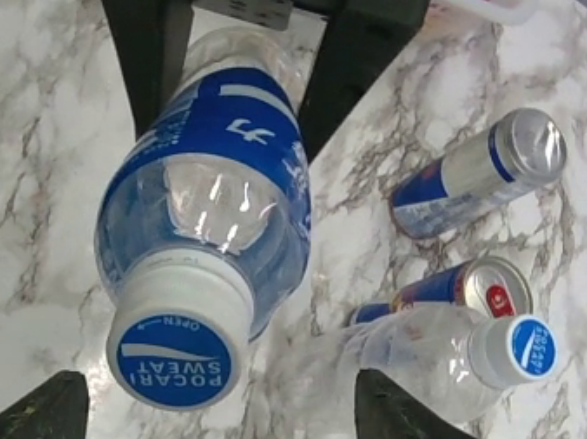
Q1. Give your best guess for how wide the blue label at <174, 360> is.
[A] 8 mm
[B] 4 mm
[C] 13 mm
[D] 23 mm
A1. [D]

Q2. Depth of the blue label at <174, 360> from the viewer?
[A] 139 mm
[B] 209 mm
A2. [A]

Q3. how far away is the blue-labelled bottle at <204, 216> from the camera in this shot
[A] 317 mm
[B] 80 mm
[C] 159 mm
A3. [C]

